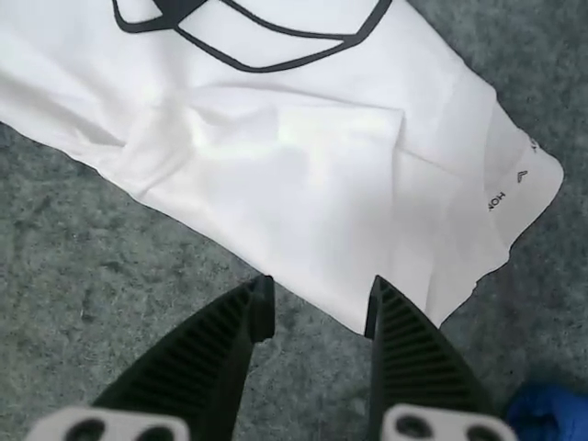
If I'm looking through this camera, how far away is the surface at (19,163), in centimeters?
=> 17.9
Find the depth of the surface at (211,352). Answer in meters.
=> 0.095
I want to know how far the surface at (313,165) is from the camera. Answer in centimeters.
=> 19.0
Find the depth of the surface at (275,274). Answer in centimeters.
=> 20.3
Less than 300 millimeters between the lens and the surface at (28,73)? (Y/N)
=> Y
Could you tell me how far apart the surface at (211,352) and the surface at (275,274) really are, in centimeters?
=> 10.8
